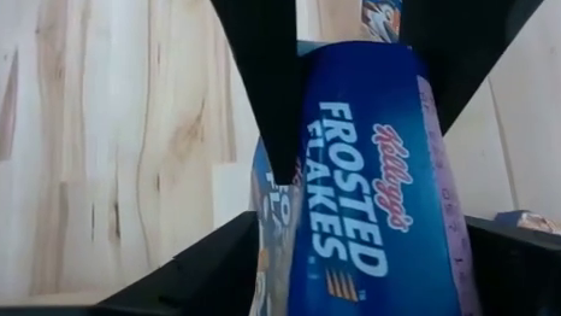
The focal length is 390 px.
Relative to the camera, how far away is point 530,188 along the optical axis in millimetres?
266

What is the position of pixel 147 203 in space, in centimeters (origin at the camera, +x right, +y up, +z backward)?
(-10.5, -3.6, -31.4)

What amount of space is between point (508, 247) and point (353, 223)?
1.22 inches

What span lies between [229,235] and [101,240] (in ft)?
0.870

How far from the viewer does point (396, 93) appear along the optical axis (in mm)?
76

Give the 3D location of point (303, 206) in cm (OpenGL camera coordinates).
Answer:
(0.4, -0.9, -6.9)

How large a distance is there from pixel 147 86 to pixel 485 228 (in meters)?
0.307

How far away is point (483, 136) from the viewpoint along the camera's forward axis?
279 millimetres

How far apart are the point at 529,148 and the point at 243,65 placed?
0.276 metres

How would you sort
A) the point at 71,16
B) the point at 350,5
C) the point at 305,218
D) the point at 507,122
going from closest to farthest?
the point at 305,218 < the point at 507,122 < the point at 350,5 < the point at 71,16

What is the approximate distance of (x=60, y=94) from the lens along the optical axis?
0.348 meters

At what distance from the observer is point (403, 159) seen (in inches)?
2.74

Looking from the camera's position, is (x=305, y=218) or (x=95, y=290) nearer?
(x=305, y=218)

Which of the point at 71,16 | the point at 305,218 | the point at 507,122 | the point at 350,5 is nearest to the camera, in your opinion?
the point at 305,218

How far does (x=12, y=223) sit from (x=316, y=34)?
0.295m

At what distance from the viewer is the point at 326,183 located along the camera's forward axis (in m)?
0.069

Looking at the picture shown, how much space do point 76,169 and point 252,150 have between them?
0.491ft

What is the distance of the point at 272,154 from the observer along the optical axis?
82 mm

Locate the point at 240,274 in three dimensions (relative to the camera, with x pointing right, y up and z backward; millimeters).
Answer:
(-9, -26, -87)

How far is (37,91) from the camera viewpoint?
352 mm

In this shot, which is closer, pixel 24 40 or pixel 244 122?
pixel 244 122

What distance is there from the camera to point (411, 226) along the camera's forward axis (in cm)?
6.4

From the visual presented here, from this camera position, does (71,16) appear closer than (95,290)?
No
